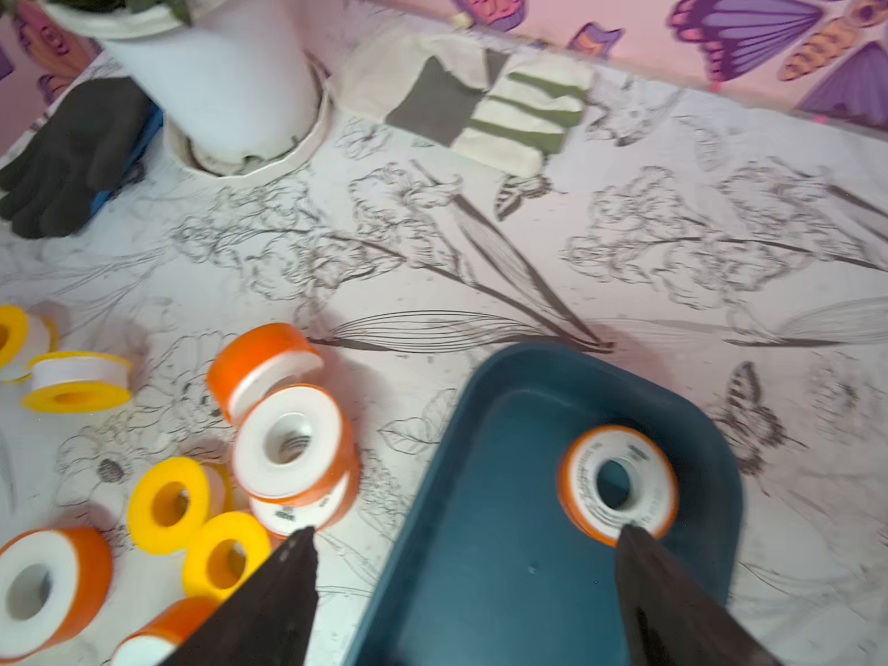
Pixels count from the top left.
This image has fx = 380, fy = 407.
1. To centre the labelled roll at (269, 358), which direction would be counterproductive to pan, right or left?
Right
2. Suppose the image were accidentally flipped top-to-bottom. On which side of centre would the labelled roll then be, left or right?
Left
